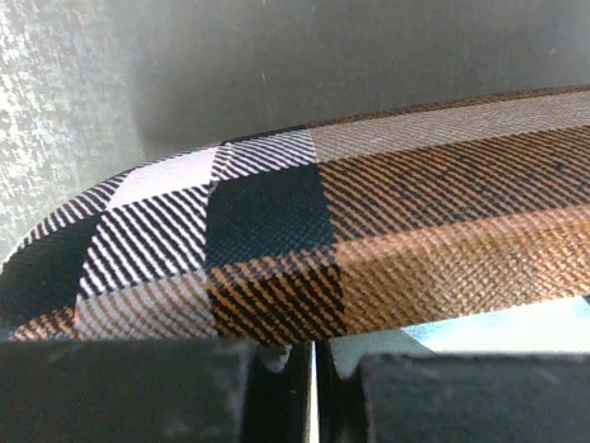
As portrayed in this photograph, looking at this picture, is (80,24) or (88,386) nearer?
(88,386)

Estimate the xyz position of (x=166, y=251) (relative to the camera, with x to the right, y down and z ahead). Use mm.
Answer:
(-17, 4, 69)

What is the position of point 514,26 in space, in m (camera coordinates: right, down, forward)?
(0.058, -0.052, 0.126)

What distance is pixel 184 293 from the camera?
0.211 feet

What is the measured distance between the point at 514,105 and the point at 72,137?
0.335ft

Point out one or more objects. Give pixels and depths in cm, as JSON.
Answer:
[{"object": "brown plaid case", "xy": [430, 230], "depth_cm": 6.4}]

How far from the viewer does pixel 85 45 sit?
0.368 feet

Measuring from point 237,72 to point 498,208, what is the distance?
0.255 ft

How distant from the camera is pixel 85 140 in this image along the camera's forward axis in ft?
0.408

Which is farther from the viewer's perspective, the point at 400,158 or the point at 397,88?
the point at 397,88

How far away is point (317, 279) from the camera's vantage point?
0.209 feet

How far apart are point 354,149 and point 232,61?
54 mm

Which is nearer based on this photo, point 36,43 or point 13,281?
point 13,281

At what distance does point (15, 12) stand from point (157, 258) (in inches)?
3.00

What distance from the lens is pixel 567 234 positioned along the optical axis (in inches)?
2.48

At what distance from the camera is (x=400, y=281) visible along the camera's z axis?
0.063 meters

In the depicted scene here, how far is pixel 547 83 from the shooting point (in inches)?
5.38

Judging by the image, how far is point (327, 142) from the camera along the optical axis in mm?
84
